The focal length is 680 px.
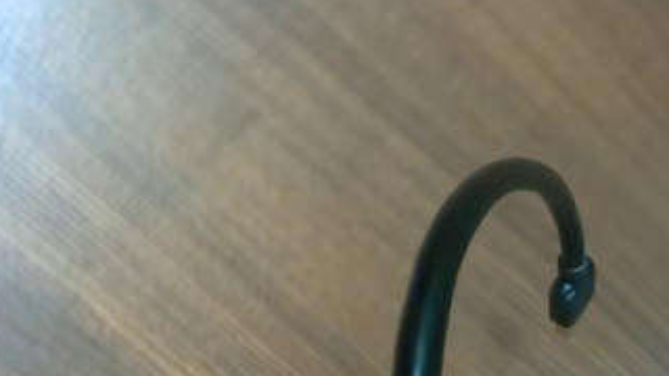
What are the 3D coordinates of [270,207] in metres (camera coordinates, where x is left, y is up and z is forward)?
(0.024, -0.008, 0.270)

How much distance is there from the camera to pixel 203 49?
0.27m

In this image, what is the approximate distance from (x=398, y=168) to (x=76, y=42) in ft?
0.42

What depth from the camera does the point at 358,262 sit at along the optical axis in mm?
278

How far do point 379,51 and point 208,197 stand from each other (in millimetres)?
93

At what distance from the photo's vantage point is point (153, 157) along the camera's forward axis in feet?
0.86

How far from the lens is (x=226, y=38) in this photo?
0.27 meters

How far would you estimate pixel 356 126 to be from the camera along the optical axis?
0.28m

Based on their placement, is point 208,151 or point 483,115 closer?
point 208,151

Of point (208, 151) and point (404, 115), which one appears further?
point (404, 115)

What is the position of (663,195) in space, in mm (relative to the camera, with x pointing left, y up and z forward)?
(-163, -3, 321)

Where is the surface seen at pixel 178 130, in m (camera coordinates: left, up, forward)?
(0.057, 0.021, 0.264)

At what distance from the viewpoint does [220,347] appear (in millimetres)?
261

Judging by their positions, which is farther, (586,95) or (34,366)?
(586,95)

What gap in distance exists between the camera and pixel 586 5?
31.7cm

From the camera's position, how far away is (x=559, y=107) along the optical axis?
0.31 meters

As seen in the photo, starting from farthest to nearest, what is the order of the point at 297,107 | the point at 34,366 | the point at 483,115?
the point at 483,115 > the point at 297,107 > the point at 34,366

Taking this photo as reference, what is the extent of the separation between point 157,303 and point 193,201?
4.0 centimetres

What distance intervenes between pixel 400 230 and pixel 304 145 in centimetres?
5.3

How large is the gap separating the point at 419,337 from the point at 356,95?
0.21 metres

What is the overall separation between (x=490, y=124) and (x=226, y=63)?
0.11 m

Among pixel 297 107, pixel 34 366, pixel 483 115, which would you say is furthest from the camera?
pixel 483 115

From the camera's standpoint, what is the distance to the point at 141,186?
0.26 metres
